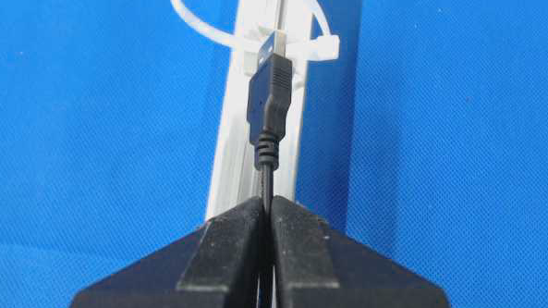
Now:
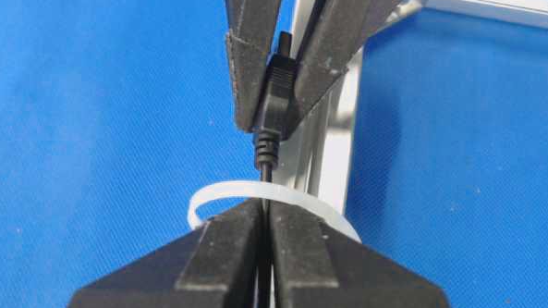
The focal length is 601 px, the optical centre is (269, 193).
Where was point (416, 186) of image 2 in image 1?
[385, 12]
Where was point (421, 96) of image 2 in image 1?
out of view
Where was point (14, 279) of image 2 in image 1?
[27, 97]
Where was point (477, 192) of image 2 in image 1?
[440, 15]
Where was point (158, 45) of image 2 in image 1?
out of view
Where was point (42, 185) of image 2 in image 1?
[47, 20]
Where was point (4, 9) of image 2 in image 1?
out of view
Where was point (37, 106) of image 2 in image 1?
out of view
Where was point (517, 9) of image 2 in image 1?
out of view
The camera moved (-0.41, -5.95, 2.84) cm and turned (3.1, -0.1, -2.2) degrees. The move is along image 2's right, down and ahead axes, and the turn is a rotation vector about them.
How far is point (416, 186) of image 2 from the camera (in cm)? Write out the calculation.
Match in image 1: (385, 12)
Lens distortion: small
Without the rotation = (385, 12) rotated by (-3.1, 0.1, 2.2) degrees = (391, 51)
Disparity in y = 51 - 186 = -135 px
Pixels from centre = 51 - 193 = -142 px
Depth = (focal length * move down - pixels from centre * move ahead) / disparity = (601 * (-5.95) - (-142) * 2.84) / (-135) = (-3575.95 - (-403.28)) / (-135) = -3172.67 / (-135) = 23.5 cm
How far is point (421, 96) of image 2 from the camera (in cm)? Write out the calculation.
Match in image 1: out of view, so can't triangulate
Estimated depth: about 25.3 cm
